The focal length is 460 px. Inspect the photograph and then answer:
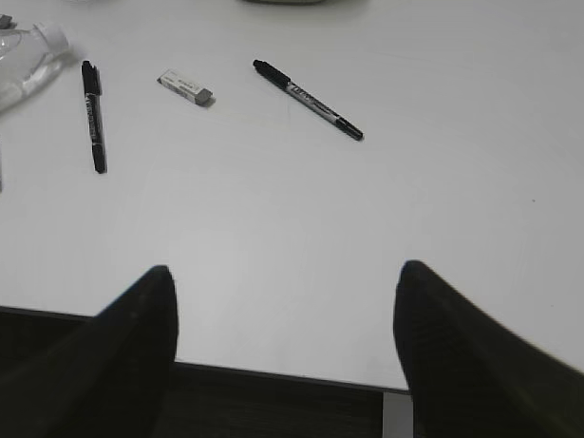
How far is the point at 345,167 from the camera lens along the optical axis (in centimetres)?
40.8

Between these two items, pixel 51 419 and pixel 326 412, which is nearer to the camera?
pixel 51 419

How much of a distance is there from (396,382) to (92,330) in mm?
275

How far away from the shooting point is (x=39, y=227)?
15.34 inches

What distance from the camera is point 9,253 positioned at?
0.380 metres

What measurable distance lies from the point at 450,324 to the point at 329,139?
0.348 metres

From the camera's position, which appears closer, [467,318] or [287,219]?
[467,318]

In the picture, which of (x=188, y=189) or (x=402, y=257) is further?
(x=188, y=189)

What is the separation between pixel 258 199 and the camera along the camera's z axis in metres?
0.395

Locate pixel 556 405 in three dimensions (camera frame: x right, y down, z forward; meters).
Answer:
(0.036, 0.025, 0.064)

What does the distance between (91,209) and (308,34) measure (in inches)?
11.09

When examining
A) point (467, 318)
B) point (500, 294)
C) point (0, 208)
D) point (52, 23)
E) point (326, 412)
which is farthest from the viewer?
point (326, 412)

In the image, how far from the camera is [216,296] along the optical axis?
356 millimetres

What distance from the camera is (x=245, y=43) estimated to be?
48.9 cm

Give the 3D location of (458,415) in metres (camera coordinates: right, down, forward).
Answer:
(0.030, 0.035, 0.086)

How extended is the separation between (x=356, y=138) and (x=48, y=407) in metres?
0.382

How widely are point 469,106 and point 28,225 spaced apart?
0.405 m

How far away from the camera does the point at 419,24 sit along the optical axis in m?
0.495

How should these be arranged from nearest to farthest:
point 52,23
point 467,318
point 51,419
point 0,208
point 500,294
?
point 51,419
point 467,318
point 500,294
point 0,208
point 52,23

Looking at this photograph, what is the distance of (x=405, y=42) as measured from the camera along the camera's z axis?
1.583ft

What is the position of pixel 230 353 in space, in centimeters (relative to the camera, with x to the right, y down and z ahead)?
(-4.4, 9.6, 33.6)

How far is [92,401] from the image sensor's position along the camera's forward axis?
7.3cm

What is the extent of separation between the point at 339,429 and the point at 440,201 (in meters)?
0.732
